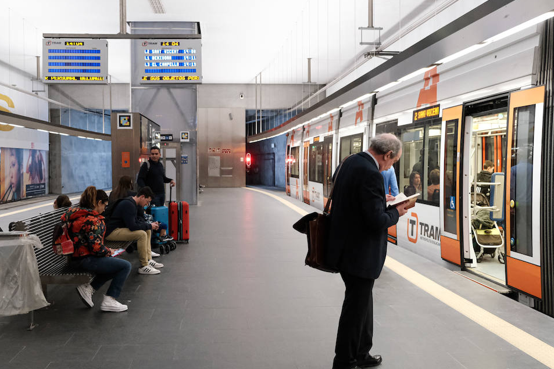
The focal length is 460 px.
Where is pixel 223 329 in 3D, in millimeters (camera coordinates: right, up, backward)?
(-450, -1213, -3849)

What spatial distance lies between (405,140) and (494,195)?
1.79 meters

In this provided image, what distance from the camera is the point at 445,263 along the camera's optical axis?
6267 millimetres

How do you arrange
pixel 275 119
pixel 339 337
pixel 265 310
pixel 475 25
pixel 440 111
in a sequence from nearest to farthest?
pixel 339 337
pixel 475 25
pixel 265 310
pixel 440 111
pixel 275 119

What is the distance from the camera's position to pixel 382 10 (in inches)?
417

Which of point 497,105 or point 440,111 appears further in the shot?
point 440,111

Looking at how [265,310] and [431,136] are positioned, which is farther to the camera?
[431,136]

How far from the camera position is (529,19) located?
122 inches

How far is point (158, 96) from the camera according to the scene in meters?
14.8

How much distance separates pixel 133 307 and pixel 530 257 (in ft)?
12.2

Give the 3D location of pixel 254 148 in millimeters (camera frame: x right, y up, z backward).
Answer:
(-1809, 2833, -36150)

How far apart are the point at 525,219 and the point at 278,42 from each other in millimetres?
11918

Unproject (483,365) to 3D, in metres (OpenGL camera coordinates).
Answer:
(1.40, -1.22, -3.19)

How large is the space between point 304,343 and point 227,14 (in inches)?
402

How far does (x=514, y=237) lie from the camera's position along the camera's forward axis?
14.8 feet

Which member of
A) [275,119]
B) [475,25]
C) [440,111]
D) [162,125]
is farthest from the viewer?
[275,119]

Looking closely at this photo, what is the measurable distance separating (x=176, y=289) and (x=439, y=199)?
3.53m

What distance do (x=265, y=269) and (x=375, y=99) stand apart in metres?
4.23

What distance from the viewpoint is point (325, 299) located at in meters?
4.74

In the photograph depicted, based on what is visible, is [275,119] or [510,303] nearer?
[510,303]

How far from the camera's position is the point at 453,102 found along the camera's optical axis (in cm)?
585

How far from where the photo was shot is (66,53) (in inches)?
336

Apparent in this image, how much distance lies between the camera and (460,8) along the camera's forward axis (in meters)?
8.98
